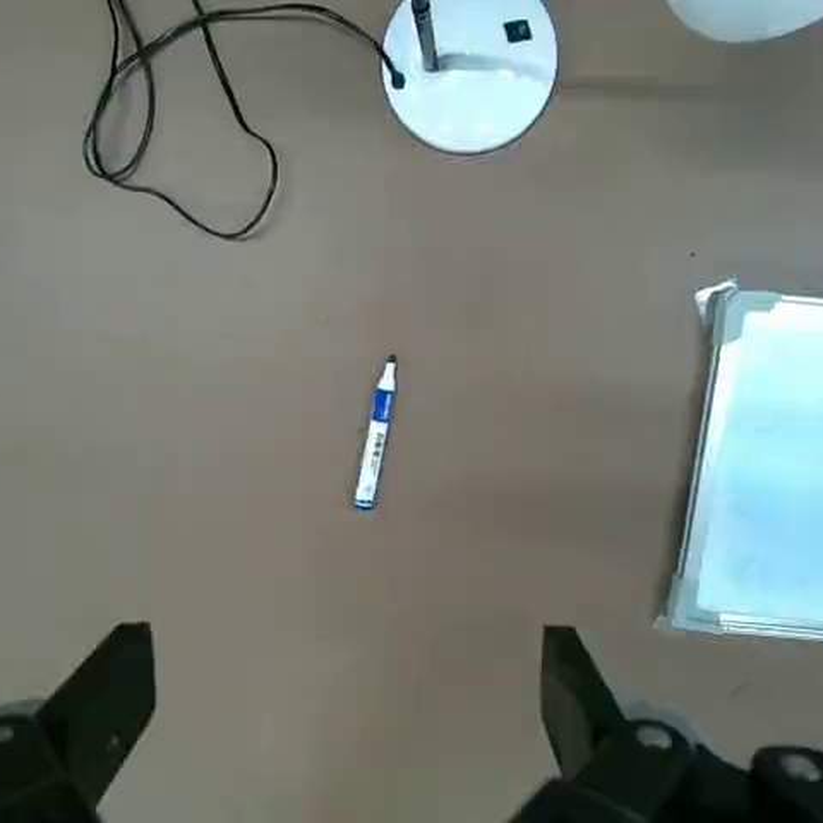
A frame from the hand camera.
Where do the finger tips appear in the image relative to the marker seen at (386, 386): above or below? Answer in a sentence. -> The finger tips appear below the marker seen at (386, 386) in the image.
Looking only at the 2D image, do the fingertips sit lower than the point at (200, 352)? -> Yes.
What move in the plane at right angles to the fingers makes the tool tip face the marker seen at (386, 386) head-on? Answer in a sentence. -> Slide 0.1 centimetres right and 2.7 centimetres up.
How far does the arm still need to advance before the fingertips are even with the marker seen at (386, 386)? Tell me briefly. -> 41.8 centimetres more.
